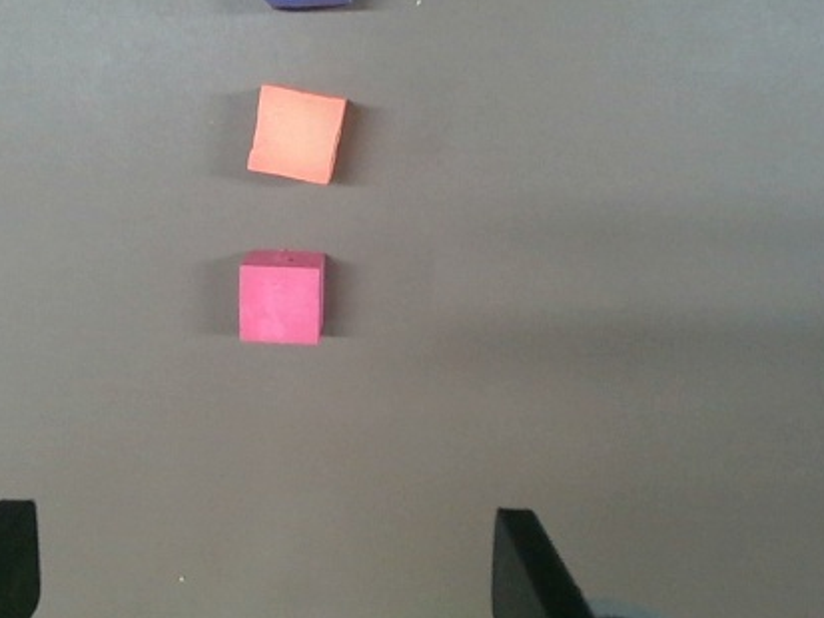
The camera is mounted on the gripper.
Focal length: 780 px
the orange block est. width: 6.0 centimeters
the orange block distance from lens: 55.0 centimeters
